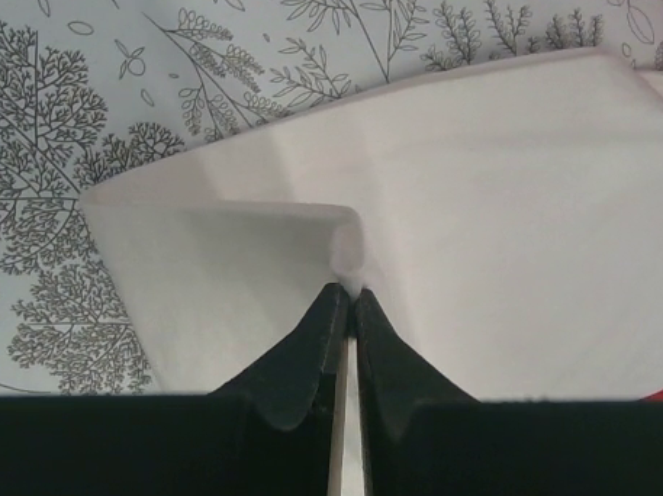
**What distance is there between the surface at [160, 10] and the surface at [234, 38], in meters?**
Close to 0.025 meters.

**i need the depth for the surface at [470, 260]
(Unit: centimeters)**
Roughly 25.6 centimeters from the viewpoint.

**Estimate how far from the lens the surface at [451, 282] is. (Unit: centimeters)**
25.8 centimeters from the camera.

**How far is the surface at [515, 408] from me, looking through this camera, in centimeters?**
Looks like 3.3 centimeters.

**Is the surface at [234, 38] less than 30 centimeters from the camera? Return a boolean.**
True

